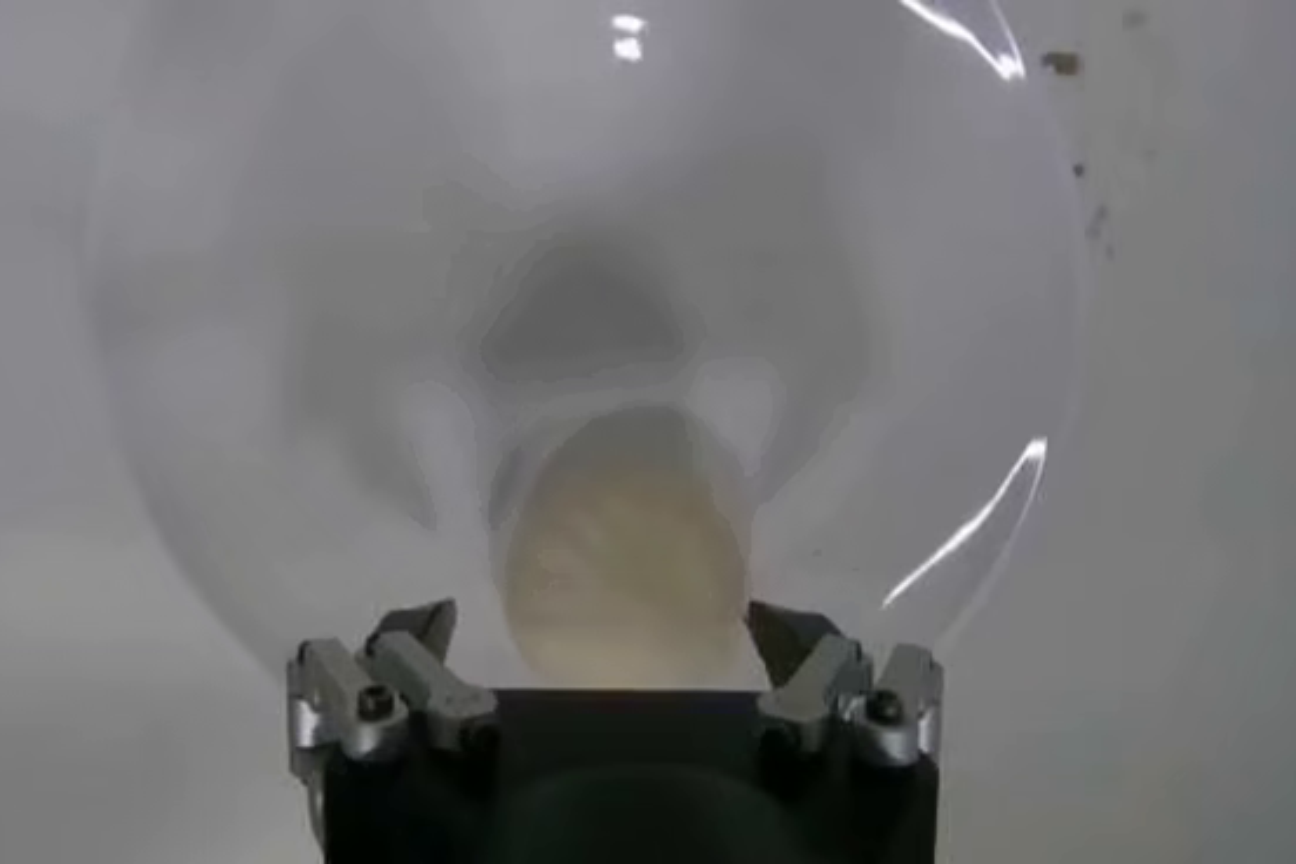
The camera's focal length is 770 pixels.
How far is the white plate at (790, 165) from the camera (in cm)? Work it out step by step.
Physical span ≈ 33.3 cm
Edge pixels: (99, 341), (1076, 341)
Span in pixels = 1076 - 99 = 977 px
Distance = focal length · physical span / span in pixels = 770 · 33.3 / 977 = 26.2 cm
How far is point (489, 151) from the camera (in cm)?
25.1
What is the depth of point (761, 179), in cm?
25.8
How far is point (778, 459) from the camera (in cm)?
27.2
